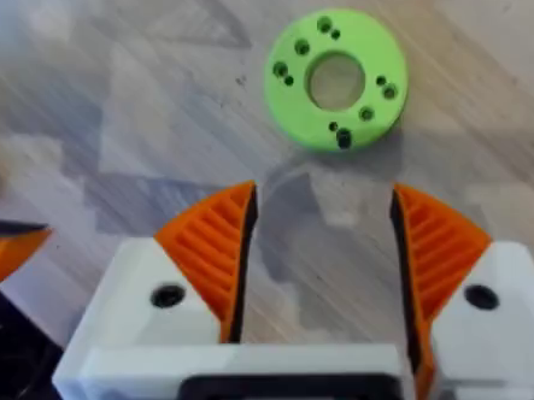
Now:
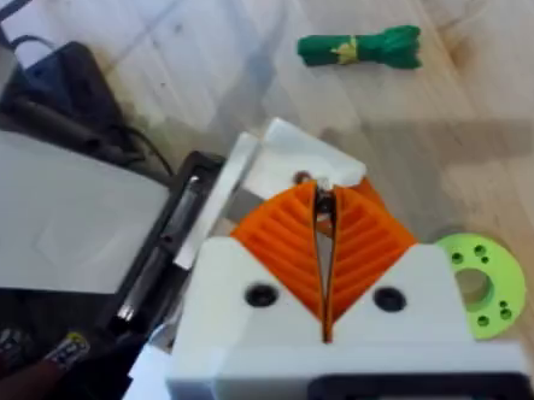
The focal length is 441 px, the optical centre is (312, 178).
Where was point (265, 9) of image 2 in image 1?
out of view
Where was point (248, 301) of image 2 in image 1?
on the gripper
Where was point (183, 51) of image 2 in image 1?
out of view
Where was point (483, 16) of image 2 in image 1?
out of view
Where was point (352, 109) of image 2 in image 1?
out of view
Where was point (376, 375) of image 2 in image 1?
on the gripper
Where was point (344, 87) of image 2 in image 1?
out of view
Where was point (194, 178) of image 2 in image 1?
moved
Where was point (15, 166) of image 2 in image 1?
out of view
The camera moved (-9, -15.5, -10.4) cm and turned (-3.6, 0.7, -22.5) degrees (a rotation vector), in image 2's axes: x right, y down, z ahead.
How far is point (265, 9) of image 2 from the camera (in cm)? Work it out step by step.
Match in image 1: out of view, so can't triangulate
Depth ≈ 37.9 cm
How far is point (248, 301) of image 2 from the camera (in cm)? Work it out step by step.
Match in image 1: it moves with the camera, so can't triangulate
Depth ≈ 13.2 cm
